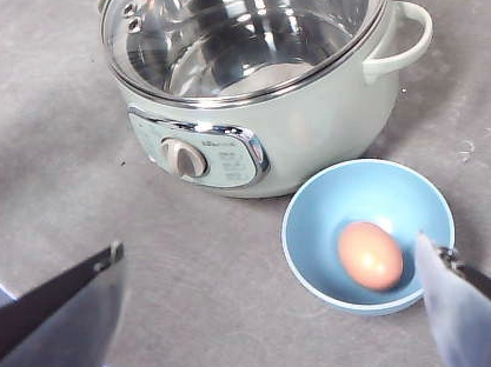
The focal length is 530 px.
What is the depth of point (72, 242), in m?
0.483
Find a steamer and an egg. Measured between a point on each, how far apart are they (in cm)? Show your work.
Steamer: at (303, 126), depth ≈ 38.8 cm
Egg: at (370, 255), depth ≈ 37.9 cm
Difference across the image ≈ 10.5 cm
Depth difference = 38.8 - 37.9 = 0.9 cm
Distance = √(difference across the image² + depth difference²) = √(10.5² + 0.9²) = 10.5 cm
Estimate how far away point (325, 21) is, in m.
0.513
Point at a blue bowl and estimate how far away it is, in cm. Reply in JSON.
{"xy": [314, 215], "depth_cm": 41.3}
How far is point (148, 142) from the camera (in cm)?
43.3
